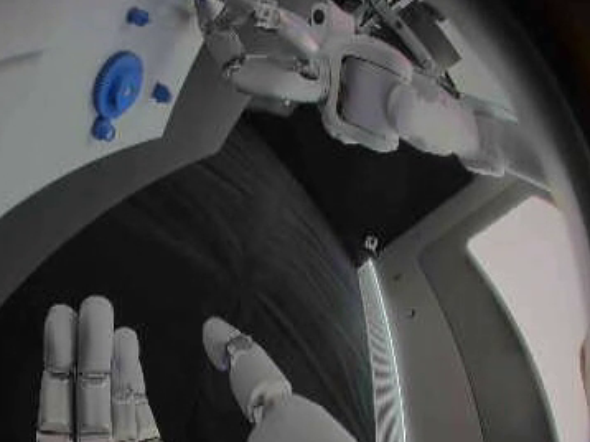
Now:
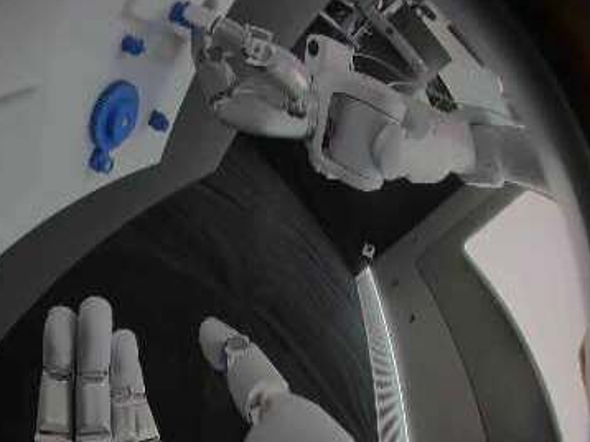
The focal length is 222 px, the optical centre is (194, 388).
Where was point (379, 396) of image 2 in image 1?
[378, 389]
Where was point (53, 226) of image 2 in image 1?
[53, 193]
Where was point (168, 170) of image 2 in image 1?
[171, 145]
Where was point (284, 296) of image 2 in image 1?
[285, 282]
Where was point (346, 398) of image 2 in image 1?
[345, 388]
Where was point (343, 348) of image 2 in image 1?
[343, 339]
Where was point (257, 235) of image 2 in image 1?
[260, 220]
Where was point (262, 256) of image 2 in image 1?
[264, 242]
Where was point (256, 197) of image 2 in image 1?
[259, 183]
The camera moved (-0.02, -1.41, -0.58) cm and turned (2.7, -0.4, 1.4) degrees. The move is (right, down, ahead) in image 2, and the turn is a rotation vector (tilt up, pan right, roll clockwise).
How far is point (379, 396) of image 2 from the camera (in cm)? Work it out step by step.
Same point in image 1: (378, 389)
Lens distortion: too large to triangulate
Depth ≈ 148.3 cm
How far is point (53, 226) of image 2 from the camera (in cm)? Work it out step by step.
Same point in image 1: (53, 193)
Lens distortion: too large to triangulate
Depth ≈ 19.3 cm
